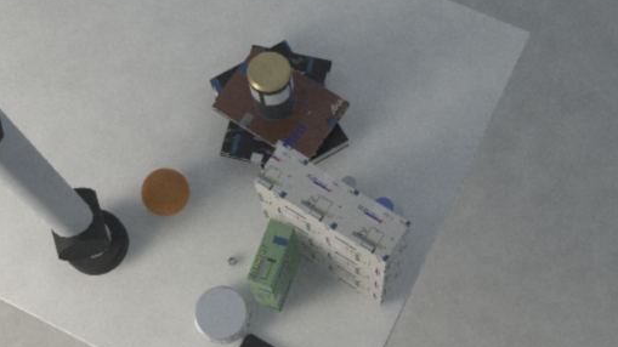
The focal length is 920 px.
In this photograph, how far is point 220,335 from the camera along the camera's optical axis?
1.375 m

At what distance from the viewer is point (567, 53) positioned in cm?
222.8

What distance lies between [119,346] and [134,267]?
12.5cm

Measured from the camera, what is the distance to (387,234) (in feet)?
3.799

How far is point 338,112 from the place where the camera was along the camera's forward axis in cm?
147.2

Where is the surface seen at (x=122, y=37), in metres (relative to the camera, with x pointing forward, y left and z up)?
(1.594, 0.325, 0.237)

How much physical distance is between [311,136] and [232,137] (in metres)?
0.129

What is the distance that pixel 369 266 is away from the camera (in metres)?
1.218

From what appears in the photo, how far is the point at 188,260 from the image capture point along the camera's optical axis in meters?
1.453

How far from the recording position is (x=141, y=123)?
5.042 ft

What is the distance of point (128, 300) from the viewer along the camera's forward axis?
143.6 cm

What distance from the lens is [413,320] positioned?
2.030m

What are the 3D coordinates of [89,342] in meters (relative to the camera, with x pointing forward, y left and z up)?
(1.417, 0.340, -0.262)

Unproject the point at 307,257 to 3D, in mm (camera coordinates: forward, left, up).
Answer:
(1418, 2, -130)
